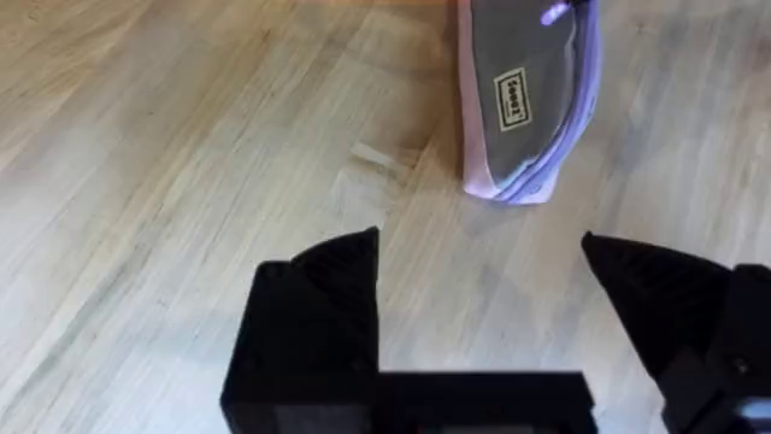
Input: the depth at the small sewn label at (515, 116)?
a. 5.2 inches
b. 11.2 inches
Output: b
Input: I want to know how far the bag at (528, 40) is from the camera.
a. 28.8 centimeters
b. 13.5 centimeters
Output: a
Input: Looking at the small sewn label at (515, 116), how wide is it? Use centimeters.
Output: 1.9 centimeters
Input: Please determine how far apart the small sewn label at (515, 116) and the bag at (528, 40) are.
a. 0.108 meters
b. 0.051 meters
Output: b
